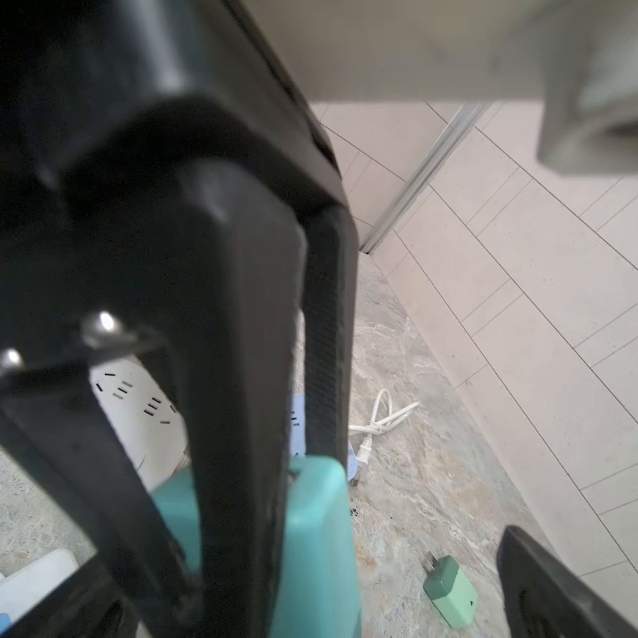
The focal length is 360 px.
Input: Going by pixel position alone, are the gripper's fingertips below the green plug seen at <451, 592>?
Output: no
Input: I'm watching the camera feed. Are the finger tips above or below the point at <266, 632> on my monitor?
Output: above
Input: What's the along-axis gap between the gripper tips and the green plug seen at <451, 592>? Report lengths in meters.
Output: 0.15
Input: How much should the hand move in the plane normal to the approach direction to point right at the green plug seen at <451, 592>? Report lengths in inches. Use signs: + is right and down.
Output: +5, +11
